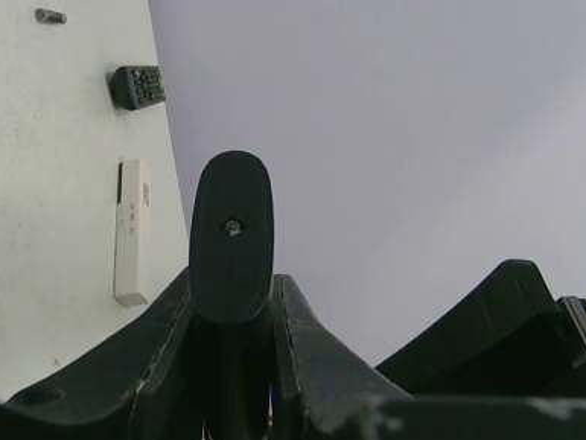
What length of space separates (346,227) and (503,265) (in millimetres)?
657

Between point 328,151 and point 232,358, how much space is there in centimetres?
76.1

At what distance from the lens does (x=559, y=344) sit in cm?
18.8

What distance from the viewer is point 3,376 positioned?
1.155 feet

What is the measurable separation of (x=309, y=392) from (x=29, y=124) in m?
0.42

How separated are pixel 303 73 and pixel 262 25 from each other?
0.09 meters

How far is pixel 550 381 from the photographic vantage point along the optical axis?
192 millimetres

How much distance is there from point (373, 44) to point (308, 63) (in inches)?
3.73

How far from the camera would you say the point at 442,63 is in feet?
2.75

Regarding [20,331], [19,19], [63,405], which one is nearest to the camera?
[63,405]

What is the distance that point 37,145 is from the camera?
0.44 metres

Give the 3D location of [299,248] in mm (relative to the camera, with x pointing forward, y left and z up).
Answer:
(853, -8, -41)

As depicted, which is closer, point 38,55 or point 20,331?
point 20,331

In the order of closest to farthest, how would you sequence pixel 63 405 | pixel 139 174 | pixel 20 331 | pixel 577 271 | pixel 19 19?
pixel 63 405 → pixel 20 331 → pixel 19 19 → pixel 139 174 → pixel 577 271

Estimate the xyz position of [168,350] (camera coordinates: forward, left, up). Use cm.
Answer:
(9.1, 1.9, -2.0)

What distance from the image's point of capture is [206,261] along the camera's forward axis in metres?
0.10

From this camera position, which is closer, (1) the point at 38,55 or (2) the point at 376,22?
(1) the point at 38,55

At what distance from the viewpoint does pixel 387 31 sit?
0.84m

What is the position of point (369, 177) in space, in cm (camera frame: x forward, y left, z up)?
(84.7, -10.6, 6.0)

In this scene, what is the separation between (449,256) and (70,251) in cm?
54.4

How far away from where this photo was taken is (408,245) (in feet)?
2.77

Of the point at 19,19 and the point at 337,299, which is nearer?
the point at 19,19

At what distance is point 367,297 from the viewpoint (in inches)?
33.41
